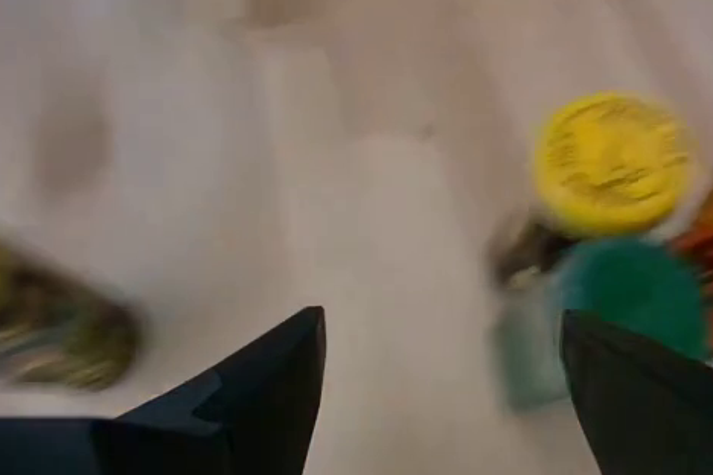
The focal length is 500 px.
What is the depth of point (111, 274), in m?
0.26
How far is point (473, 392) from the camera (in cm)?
23.0
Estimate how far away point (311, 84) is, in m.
0.30
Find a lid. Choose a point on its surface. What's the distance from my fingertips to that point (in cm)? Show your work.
Where the fingertips would meet: pixel (432, 333), depth ≈ 11.0 cm
Lid: pixel (611, 166), depth ≈ 14.8 cm
Ahead = object depth − fingertip depth = 14.8 − 11.0 = 3.8 cm
Right of the fingertips ≈ 5.8 cm
Down from the fingertips ≈ -4.3 cm
Distance = √(ahead² + right² + down²) = √(3.8² + 5.8² + (-4.3)²) = 8.2 cm
